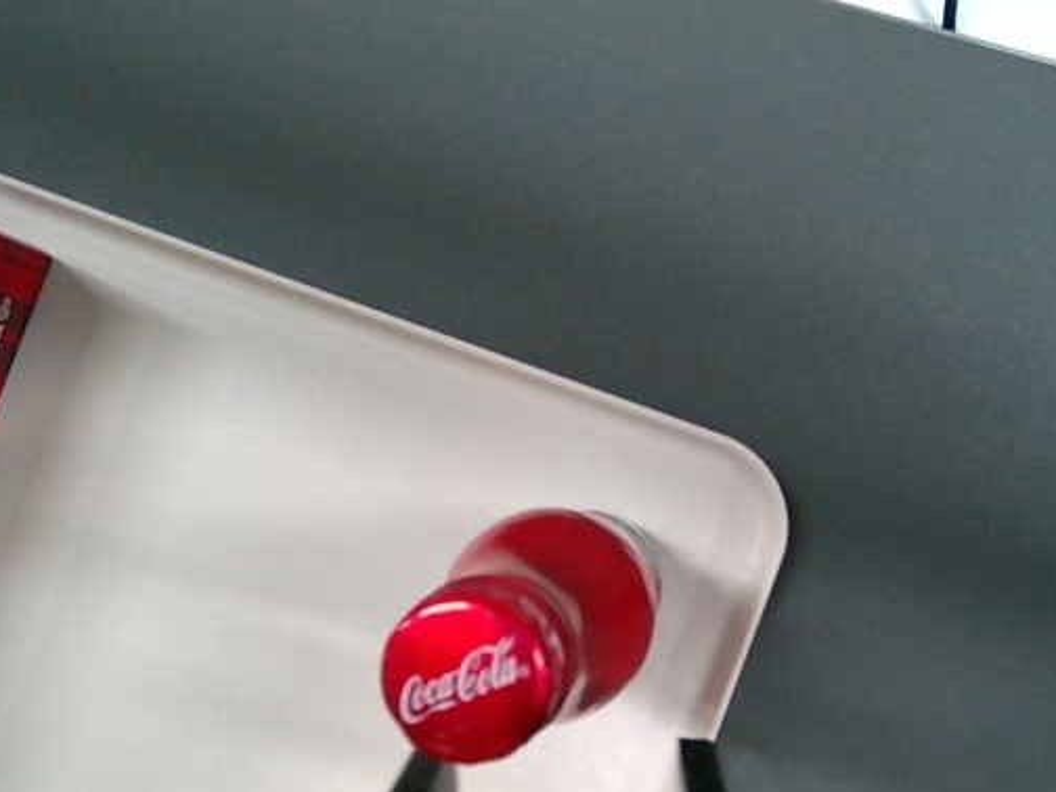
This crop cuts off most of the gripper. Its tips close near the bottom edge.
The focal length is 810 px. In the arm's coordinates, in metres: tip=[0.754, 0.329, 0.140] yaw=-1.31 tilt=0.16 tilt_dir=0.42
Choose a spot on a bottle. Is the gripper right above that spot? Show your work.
Bottle: at (537, 629)
Where the gripper would land: (593, 658)
Error right in the image ≈ 0.001 m
Error up in the image ≈ 0.033 m
Image right, in the arm's axes = (cos(yaw), sin(yaw)) = (cos(-1.31), sin(-1.31)) = (0.258, -0.966)
Image up, in the arm's axes = (-sin(yaw), cos(yaw)) = (0.966, 0.258)
Move = error right × image right + error up × image up = 0.001 × (0.258, -0.966) + 0.033 × (0.966, 0.258) = (0.032, 0.008) m
Target = tip + move = (0.754, 0.329) + (0.032, 0.008) = (0.786, 0.337) m
Distance to move = √(0.032² + 0.008²) = 0.033 m
Lined up (within 0.02 m)? 0.033 ≥ 0.02, so no
